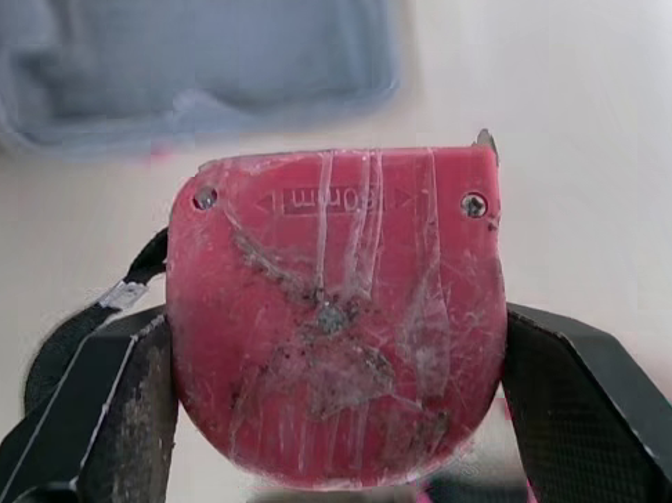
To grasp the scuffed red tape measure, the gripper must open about 2.2 in.
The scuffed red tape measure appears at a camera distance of 3.4 in.
